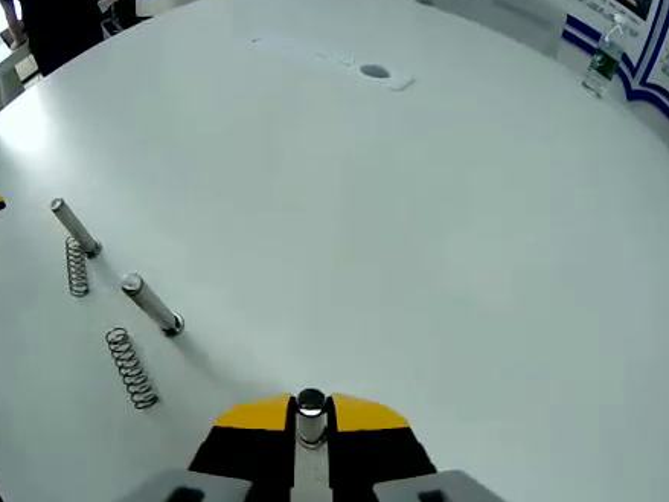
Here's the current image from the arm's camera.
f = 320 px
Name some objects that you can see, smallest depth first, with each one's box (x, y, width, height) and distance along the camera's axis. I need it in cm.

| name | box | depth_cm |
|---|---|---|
| metal coil spring | [105, 328, 55, 81] | 16.0 |
| metal coil spring | [66, 237, 24, 61] | 20.4 |

